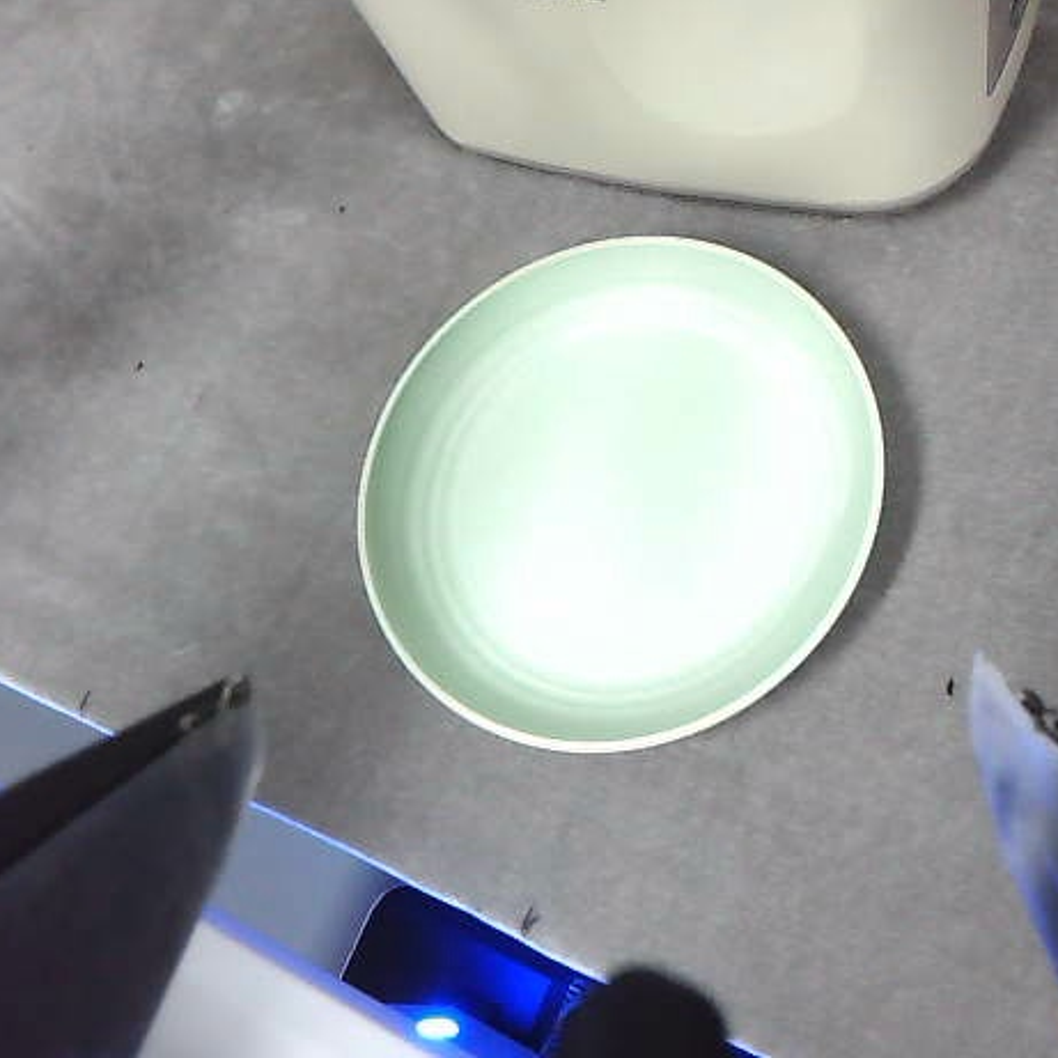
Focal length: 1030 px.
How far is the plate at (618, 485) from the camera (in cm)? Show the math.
Real size: about 19.7 cm
Edges: (359, 494), (882, 494)
Size in pixels = 882 - 359 = 523 px
Distance = focal length * real size / size in pixels = 1030 * 19.7 / 523 = 38.8 cm
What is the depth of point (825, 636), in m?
0.360
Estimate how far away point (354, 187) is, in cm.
48.8
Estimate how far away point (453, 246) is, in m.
0.461
